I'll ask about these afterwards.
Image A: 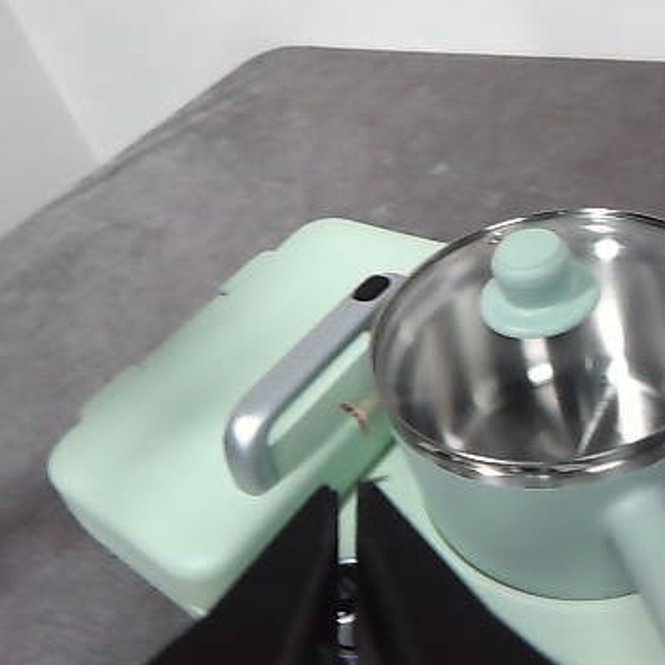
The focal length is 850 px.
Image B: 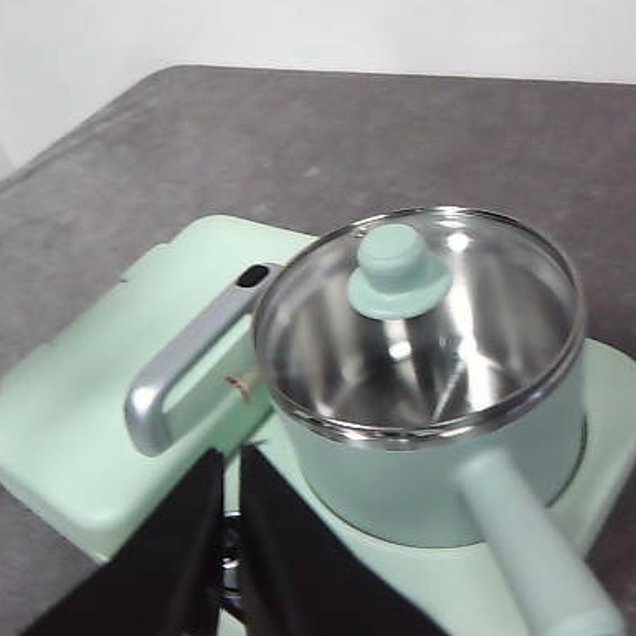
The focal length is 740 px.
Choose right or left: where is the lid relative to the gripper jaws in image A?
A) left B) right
B
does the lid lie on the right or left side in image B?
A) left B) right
B
